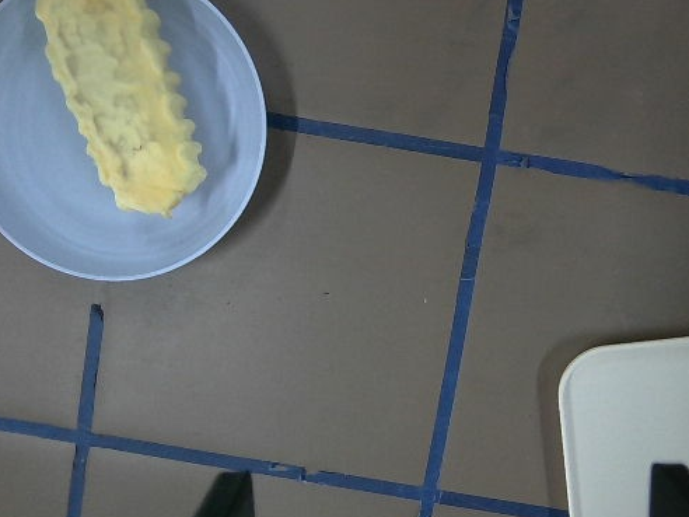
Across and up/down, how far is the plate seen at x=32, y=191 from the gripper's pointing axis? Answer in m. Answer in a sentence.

The gripper should go 0.257 m to the left and 0.064 m up.

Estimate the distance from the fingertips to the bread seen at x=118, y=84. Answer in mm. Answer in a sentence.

From the end effector fingertips to the bread seen at x=118, y=84 it is 326 mm.

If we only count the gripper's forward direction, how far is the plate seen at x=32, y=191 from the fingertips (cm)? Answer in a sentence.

The axial distance from the jaws to the plate seen at x=32, y=191 is 28.2 cm.

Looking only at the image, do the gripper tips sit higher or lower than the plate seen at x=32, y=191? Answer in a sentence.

In the image, the gripper tips appear lower than the plate seen at x=32, y=191.

